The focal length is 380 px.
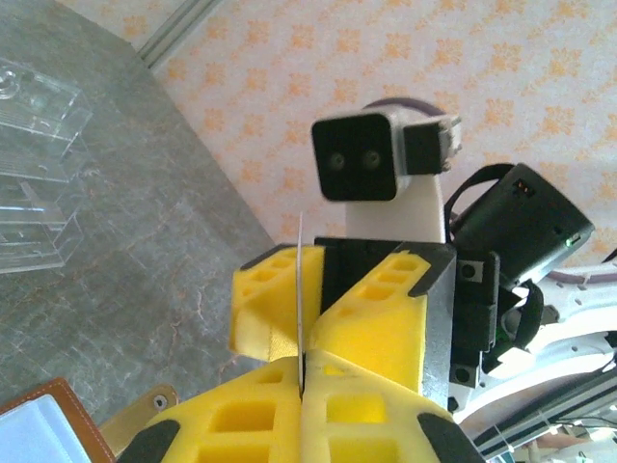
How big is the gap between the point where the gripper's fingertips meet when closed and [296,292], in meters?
0.047

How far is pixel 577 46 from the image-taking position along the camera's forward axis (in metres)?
0.619

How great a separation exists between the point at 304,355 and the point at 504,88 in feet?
2.370

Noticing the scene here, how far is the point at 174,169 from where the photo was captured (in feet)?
1.910

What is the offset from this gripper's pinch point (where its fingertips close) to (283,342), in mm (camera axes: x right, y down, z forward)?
(-8, 6, 45)

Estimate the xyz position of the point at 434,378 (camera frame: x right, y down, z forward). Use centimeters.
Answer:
(4.4, 5.0, 12.8)

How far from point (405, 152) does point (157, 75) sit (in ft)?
2.690

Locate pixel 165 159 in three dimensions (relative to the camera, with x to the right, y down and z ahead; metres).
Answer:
(-0.210, -0.110, 0.573)

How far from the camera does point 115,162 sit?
45.8cm

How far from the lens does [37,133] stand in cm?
27.5

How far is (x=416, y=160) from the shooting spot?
17.1cm

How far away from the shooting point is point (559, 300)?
0.996 ft

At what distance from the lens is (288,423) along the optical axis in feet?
0.200

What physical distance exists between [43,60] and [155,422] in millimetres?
565

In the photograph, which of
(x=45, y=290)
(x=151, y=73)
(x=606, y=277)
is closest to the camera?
(x=45, y=290)

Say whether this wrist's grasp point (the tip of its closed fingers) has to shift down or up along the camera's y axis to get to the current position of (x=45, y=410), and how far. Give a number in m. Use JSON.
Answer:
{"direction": "down", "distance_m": 0.070}

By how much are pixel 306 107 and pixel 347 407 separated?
0.737 metres

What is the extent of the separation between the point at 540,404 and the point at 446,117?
0.635 m

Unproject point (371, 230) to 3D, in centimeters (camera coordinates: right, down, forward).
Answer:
(3.5, -0.1, 19.7)

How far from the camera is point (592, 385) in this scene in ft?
1.857

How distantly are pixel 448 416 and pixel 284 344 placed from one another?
0.084m

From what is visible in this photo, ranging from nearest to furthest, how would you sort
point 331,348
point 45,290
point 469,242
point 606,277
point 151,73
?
point 331,348, point 469,242, point 45,290, point 606,277, point 151,73

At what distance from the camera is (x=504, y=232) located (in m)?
0.215

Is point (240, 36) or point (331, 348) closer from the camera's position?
point (331, 348)

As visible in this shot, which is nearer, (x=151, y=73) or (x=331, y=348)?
(x=331, y=348)

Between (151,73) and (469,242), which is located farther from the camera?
(151,73)

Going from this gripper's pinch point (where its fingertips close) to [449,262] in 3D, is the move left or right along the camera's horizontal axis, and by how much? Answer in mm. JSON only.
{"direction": "right", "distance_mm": 52}
